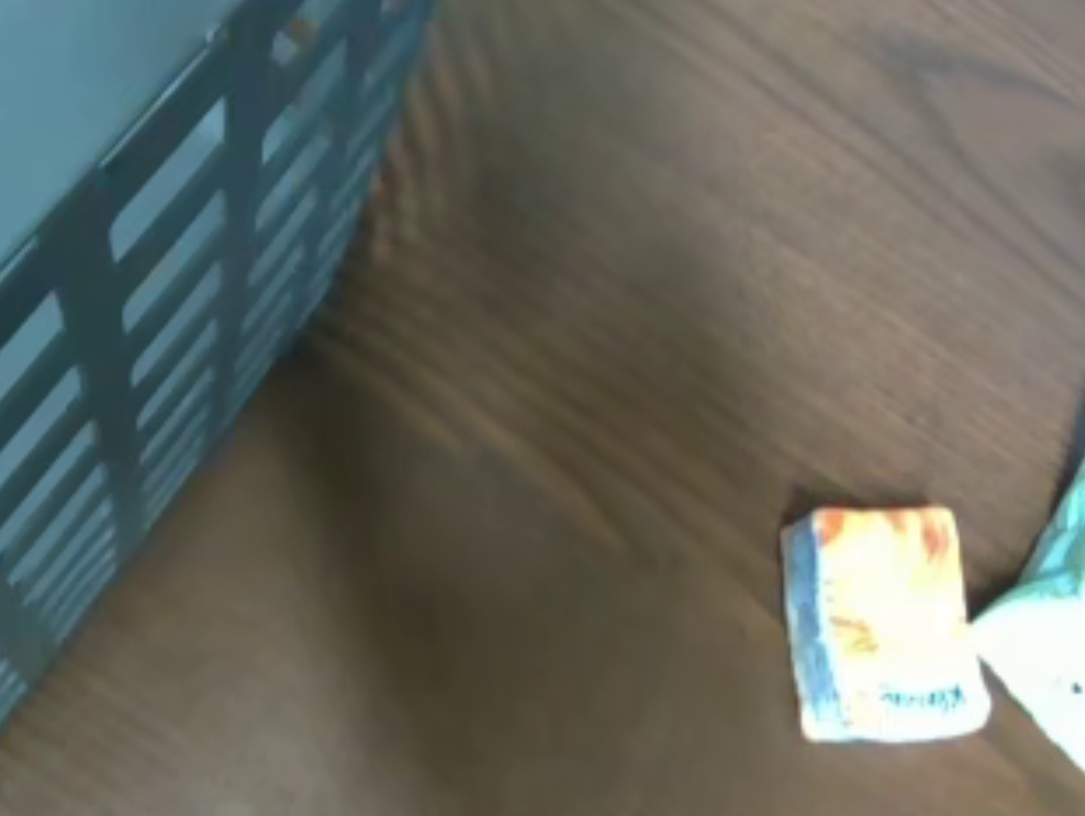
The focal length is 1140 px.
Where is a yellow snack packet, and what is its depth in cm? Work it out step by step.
Position in the image: (876, 576)
Edges: (870, 513), (898, 739)
Span in the image = √((898 - 870)² + (739 - 513)²) = 228 px
Physical span ≈ 7.3 cm
Depth = focal length × physical span / span in the image = 1140 × 7.3 / 228 = 36.5 cm
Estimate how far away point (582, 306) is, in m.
0.404
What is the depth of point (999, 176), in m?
0.464
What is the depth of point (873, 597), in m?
0.368
